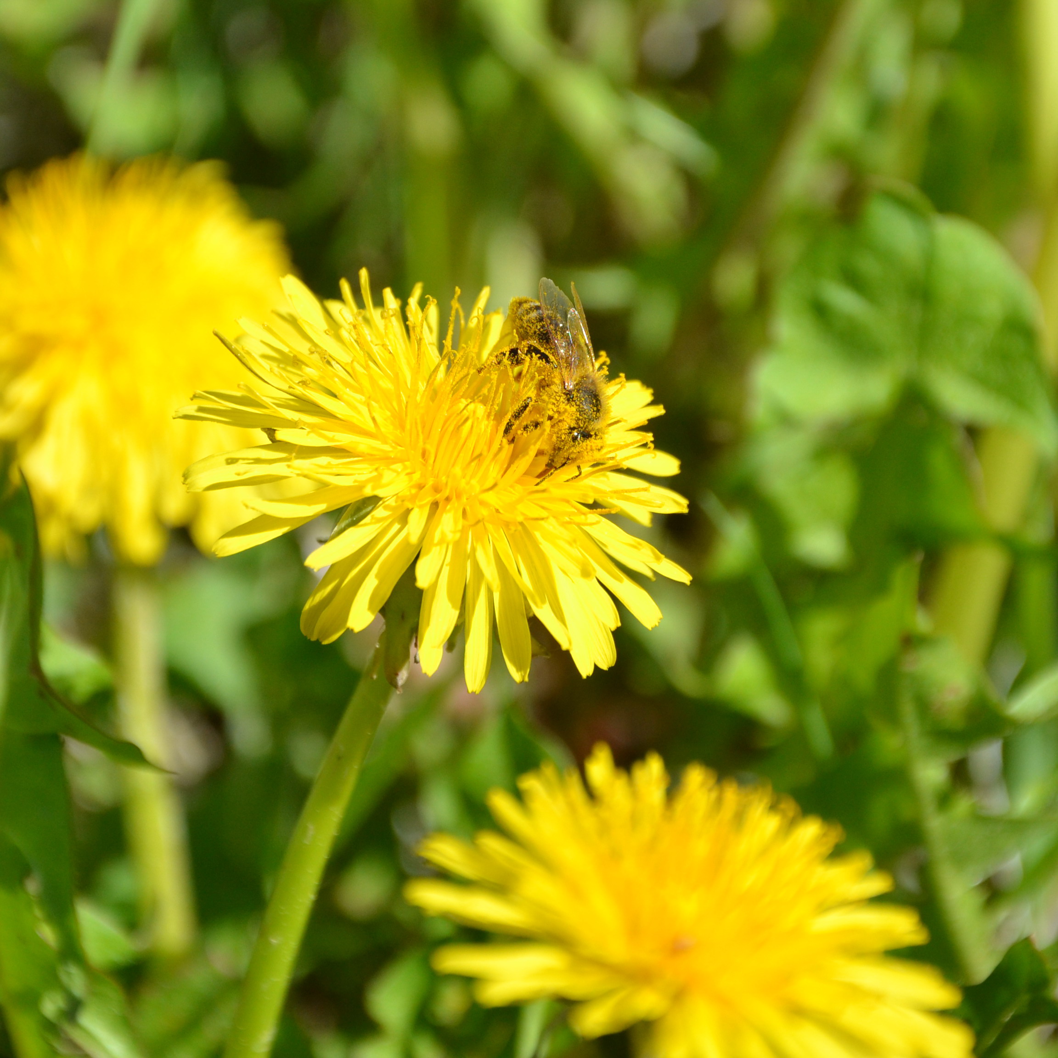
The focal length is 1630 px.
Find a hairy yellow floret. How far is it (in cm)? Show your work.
Location: (438, 479)
Endpoints: (235, 352), (658, 610)
Span in the image = sqrt((658 - 235)^2 + (610 - 352)^2) = 495 px
Actual span ≈ 3.5 cm
Distance from the camera = focal length * actual span / span in the image = 1630 * 3.5 / 495 = 11.5 cm
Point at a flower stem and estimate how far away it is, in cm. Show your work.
Location: (142, 782)
Endpoints: (129, 566), (171, 956)
Span in the image = sqrt((171 - 129)^2 + (956 - 566)^2) = 392 px
Actual span ≈ 3.7 cm
Distance from the camera = focal length * actual span / span in the image = 1630 * 3.7 / 392 = 15.4 cm
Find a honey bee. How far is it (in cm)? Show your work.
Location: (557, 374)
Endpoints: (540, 280), (573, 460)
Span in the image = sqrt((573 - 540)^2 + (460 - 280)^2) = 183 px
Actual span ≈ 1.4 cm
Distance from the camera = focal length * actual span / span in the image = 1630 * 1.4 / 183 = 12.5 cm
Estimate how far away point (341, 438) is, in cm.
11.2
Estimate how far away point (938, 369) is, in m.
0.15
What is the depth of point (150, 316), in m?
0.15
